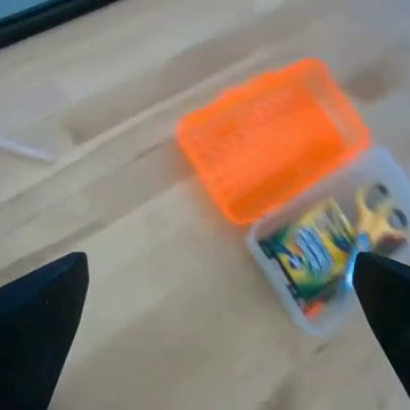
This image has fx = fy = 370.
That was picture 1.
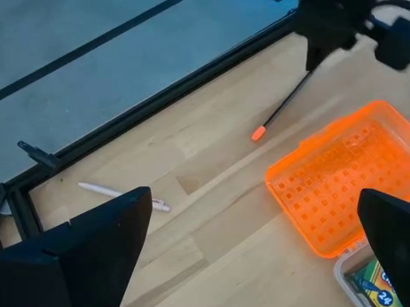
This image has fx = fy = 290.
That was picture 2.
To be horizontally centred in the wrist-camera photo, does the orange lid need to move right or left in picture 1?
Left.
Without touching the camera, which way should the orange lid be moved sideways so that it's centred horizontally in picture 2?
Left.
